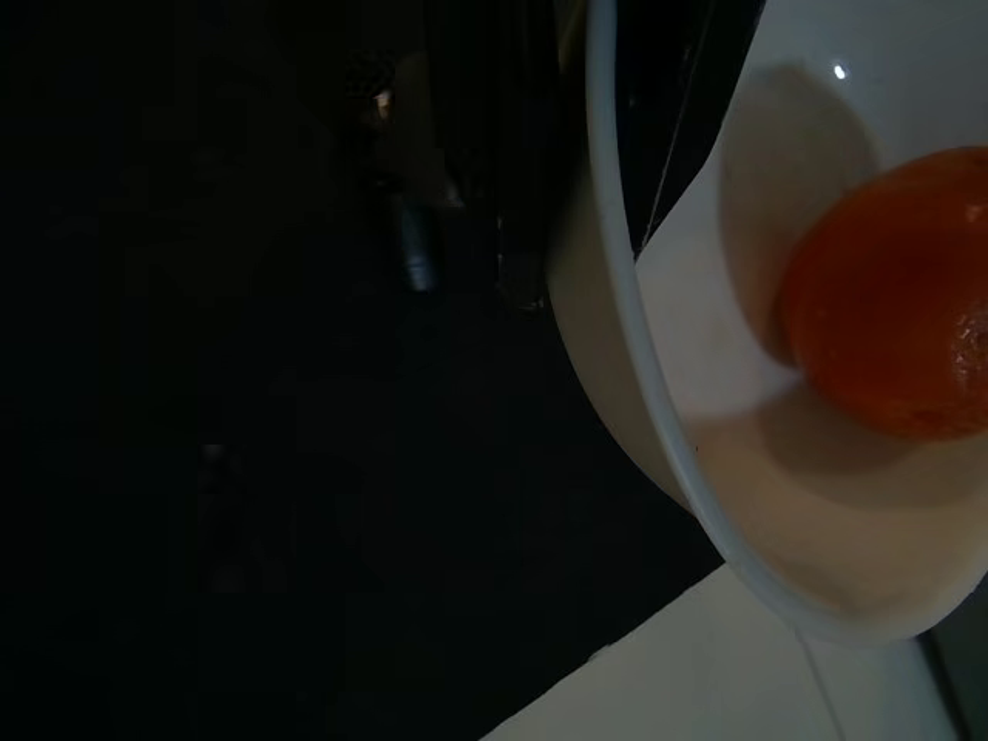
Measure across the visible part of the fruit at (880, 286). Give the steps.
Physical span ≈ 5.1 cm
Edge pixels: (880, 176), (880, 433)
Span in pixels = 433 - 176 = 257 px
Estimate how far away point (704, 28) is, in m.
0.060
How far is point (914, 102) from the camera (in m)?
0.139
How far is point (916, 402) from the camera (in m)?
0.111
